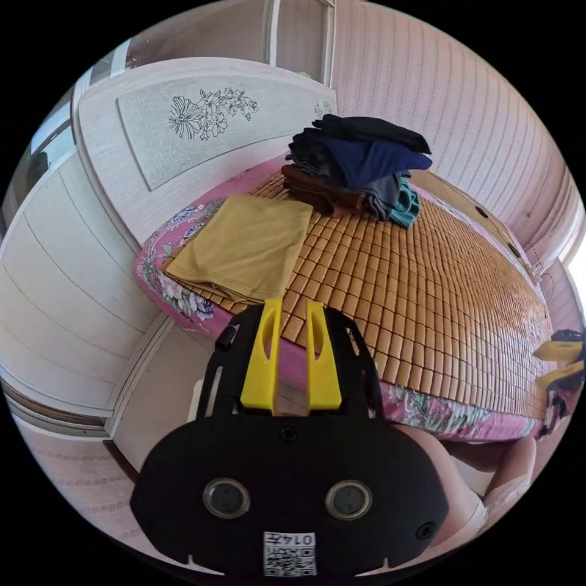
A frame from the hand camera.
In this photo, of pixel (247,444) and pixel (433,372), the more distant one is pixel (433,372).
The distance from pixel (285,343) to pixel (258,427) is 26 cm.
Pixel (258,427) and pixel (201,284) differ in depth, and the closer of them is pixel (258,427).
